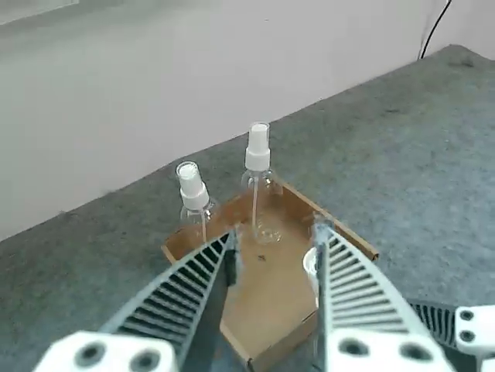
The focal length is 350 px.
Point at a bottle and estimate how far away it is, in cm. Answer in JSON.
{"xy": [257, 181], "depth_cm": 33.7}
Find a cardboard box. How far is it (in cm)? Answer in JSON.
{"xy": [268, 318], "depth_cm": 33.0}
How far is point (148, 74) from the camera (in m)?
0.438
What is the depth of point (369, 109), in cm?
55.7
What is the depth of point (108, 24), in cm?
38.9
